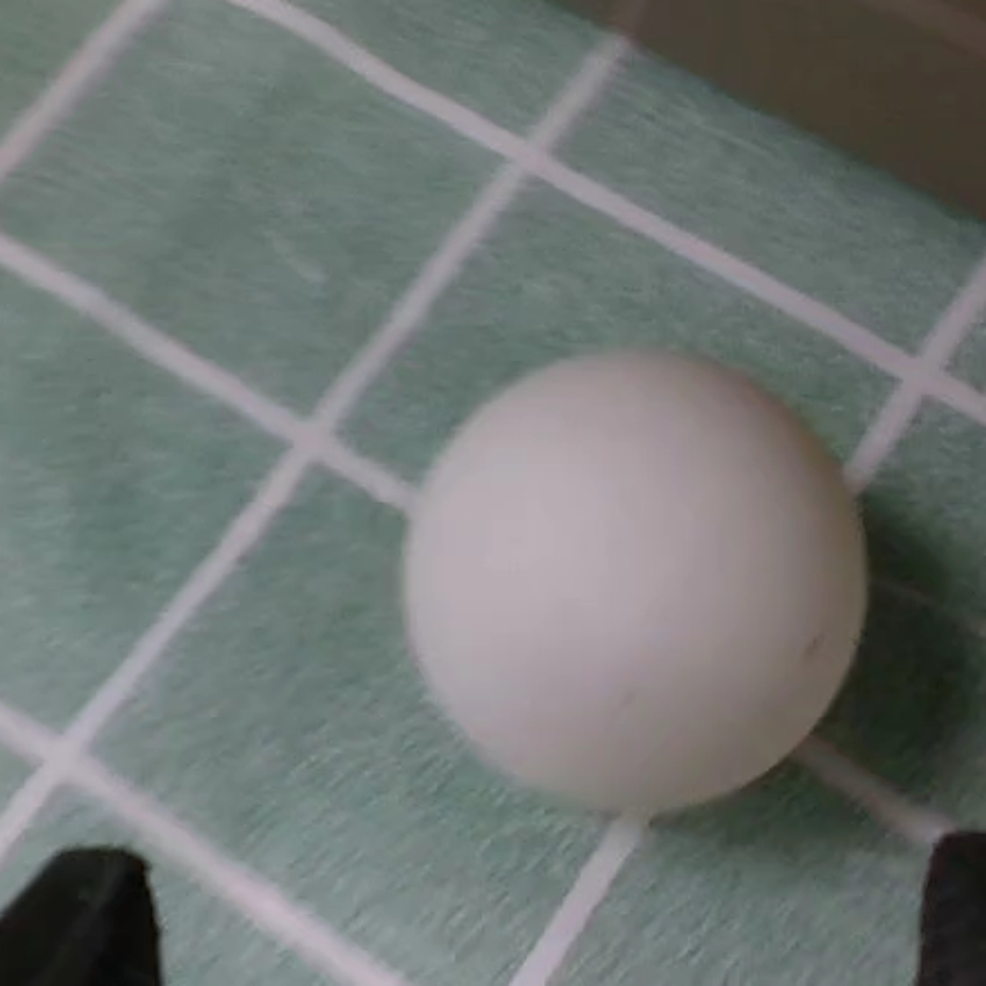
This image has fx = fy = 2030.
Prompt: How wide is the white table tennis ball at pixel 633,579 from the gripper's point of view in inches?
Response: 1.7 inches.

Prompt: How much distance separates the camera from the white table tennis ball at pixel 633,579 in inches?
Response: 7.0 inches.

